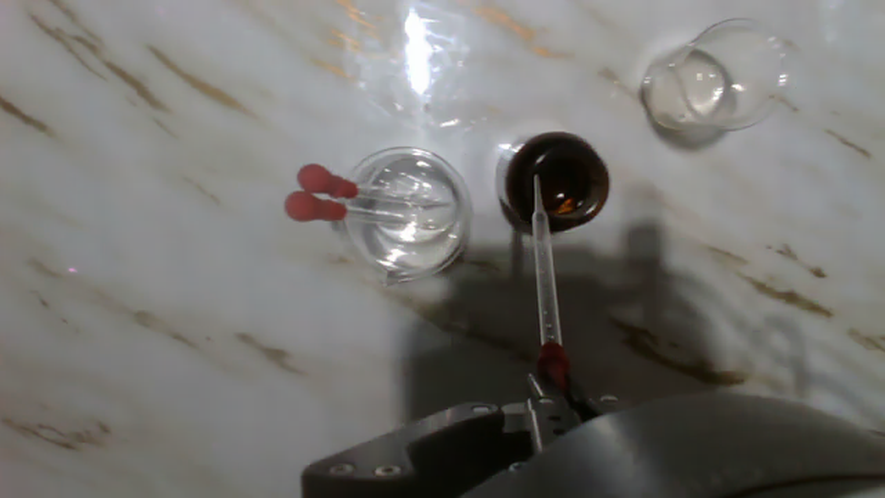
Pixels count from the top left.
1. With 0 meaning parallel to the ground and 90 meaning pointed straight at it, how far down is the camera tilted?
about 80 deg
